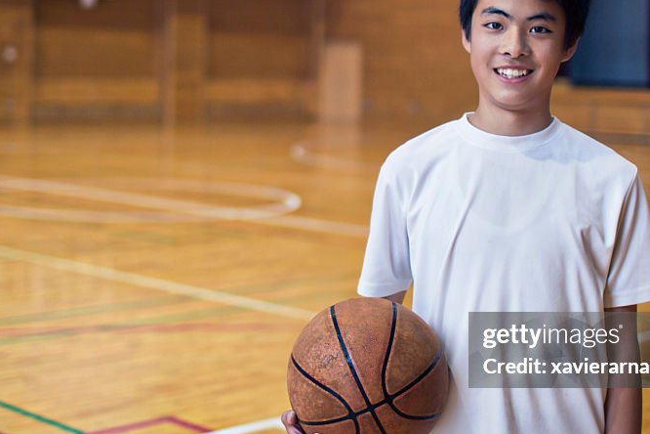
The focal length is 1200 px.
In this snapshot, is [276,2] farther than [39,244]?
Yes

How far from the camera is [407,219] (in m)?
2.07

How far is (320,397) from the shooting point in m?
2.05

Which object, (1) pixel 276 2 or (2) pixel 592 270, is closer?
(2) pixel 592 270

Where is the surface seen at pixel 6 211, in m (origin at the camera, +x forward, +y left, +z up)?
(11.80, 3.10, 0.05)

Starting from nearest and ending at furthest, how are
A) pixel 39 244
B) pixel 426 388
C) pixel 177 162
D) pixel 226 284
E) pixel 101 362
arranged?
pixel 426 388
pixel 101 362
pixel 226 284
pixel 39 244
pixel 177 162

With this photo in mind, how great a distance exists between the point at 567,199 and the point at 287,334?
4.79 m

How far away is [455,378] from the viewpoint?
6.67 feet

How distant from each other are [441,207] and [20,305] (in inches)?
229

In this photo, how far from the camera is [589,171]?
199 centimetres

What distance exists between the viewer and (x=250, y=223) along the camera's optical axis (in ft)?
37.1

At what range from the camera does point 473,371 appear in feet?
6.60

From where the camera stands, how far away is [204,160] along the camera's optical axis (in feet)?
58.0

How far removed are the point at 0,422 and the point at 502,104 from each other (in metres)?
3.52

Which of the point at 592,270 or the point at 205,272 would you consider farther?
the point at 205,272

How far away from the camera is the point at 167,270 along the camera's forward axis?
8787mm

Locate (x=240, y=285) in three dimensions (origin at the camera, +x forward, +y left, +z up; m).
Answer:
(8.16, 0.57, -0.47)

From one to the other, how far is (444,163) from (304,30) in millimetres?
28737

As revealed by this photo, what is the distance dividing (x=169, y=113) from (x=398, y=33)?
229 inches

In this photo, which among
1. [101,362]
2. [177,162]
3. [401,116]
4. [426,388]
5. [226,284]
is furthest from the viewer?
[401,116]

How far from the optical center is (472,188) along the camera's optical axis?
2003mm

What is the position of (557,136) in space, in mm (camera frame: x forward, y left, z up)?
(2024, -395, 137)

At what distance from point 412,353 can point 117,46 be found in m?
25.7
